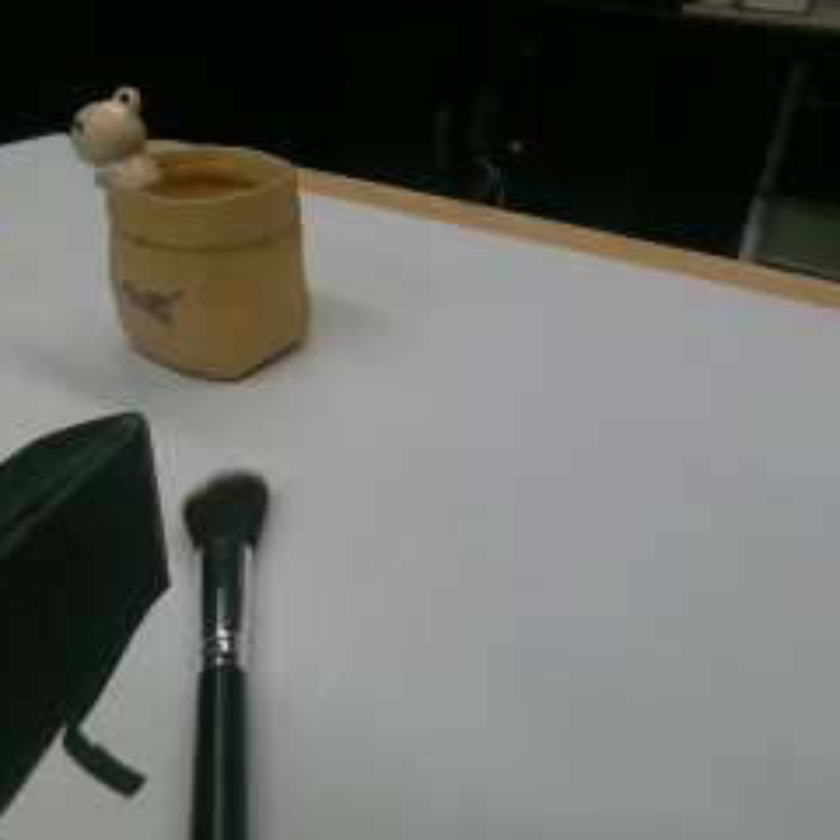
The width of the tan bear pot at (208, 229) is 0.076 meters.
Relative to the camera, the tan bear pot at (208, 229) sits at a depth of 0.280 meters.
